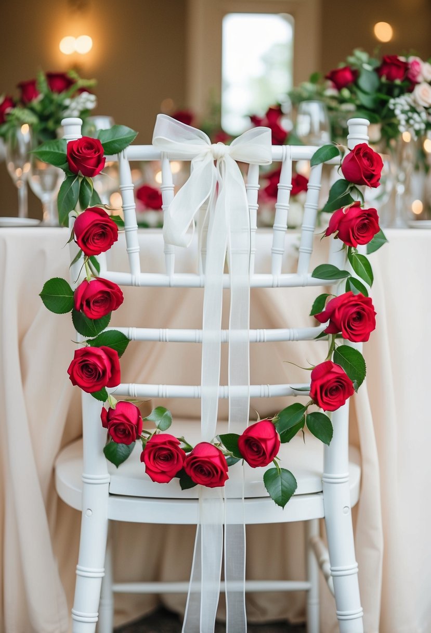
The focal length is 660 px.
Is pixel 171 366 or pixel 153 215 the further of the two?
pixel 153 215

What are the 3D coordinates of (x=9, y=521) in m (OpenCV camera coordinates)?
(-0.37, 0.37, 1.18)

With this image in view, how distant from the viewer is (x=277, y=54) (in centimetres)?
527

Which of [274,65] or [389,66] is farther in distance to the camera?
[274,65]

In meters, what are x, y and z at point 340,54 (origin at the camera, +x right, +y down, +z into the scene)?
(0.98, -2.05, 5.13)

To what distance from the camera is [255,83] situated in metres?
5.34

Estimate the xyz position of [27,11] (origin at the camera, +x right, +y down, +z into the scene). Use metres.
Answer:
(-1.42, -2.30, 4.95)

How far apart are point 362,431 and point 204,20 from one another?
4667 mm

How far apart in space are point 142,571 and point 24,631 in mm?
323

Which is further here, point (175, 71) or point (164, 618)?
point (175, 71)

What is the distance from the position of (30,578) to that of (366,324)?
738mm

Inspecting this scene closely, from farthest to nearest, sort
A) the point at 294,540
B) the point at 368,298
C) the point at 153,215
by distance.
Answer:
the point at 153,215 → the point at 294,540 → the point at 368,298

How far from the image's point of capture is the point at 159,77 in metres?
5.11

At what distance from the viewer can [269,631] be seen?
143 centimetres

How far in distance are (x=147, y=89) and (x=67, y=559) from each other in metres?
4.42

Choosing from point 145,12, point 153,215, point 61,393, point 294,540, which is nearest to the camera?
point 61,393

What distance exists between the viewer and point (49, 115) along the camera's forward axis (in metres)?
1.60

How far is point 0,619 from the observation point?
3.96 feet

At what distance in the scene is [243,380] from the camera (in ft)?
2.94

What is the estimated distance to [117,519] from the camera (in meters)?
0.96

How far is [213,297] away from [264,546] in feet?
2.58

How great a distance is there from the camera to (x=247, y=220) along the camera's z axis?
34.3 inches

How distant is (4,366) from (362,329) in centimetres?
62
